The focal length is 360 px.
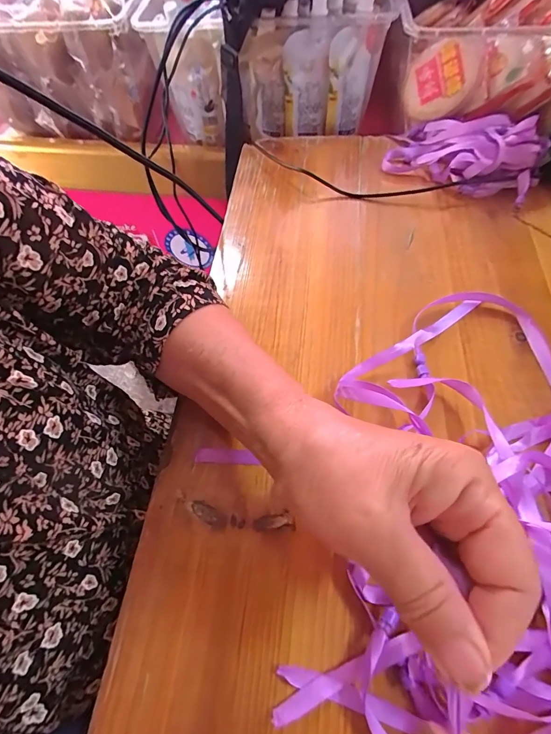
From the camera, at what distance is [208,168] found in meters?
0.521

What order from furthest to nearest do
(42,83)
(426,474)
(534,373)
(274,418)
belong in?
(42,83) → (534,373) → (274,418) → (426,474)

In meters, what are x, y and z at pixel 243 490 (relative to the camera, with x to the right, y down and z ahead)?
(-0.022, 0.085, 0.243)

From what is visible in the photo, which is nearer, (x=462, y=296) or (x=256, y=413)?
(x=256, y=413)

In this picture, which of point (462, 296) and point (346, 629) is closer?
point (346, 629)

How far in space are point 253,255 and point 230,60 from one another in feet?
0.772

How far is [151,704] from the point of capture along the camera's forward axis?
0.625 feet

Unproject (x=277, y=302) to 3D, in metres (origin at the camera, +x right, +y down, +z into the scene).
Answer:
(0.001, -0.056, 0.323)

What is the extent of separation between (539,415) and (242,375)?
0.706ft

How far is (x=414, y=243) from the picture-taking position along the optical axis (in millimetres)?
359

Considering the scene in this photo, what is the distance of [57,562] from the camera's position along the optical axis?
0.217m

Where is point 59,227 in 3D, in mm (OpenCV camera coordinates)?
(-127, -81, 217)

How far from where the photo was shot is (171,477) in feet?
0.834

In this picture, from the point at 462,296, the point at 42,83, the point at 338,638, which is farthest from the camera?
the point at 42,83

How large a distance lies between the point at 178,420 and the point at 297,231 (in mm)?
229

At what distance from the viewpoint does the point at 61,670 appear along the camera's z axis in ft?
0.706

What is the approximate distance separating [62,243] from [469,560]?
0.260 metres

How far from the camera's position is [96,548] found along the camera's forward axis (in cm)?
23.9

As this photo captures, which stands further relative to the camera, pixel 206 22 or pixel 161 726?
pixel 206 22

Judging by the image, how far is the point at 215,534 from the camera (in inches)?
9.11

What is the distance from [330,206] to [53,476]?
35.8 centimetres

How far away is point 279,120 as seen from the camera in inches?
19.62

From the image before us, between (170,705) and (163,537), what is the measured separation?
0.086 meters
